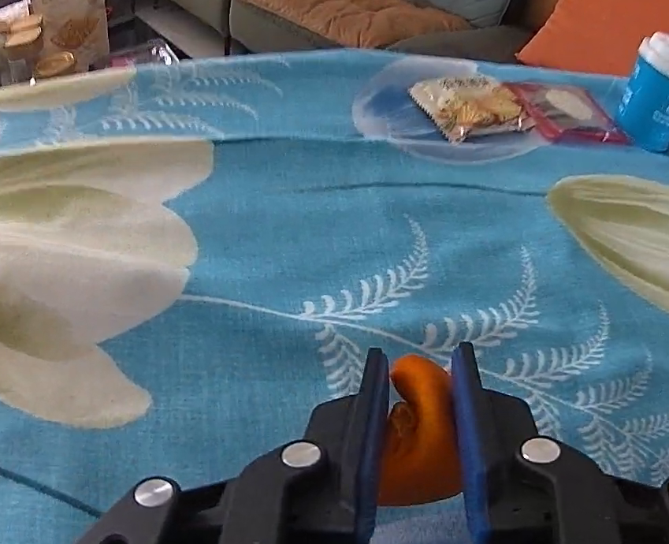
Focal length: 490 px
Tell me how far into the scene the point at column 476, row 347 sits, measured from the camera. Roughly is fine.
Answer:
Looks like 17 cm.
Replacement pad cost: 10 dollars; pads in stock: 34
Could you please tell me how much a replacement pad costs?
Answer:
10 dollars
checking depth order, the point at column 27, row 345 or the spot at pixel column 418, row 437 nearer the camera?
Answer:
The spot at pixel column 418, row 437.
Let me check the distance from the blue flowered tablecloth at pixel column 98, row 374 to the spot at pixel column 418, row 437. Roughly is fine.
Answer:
10 cm or so.
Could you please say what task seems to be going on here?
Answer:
A gripper seems to be grasping a curved orange object on a table.
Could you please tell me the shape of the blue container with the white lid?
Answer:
Roughly cylindrical
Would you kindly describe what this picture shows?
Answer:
A black two-fingered gripper holds an orange object over a blue cloth with flower and leaf patterns, with snack packets and a blue container near the far edge and a sofa with cushions behind.
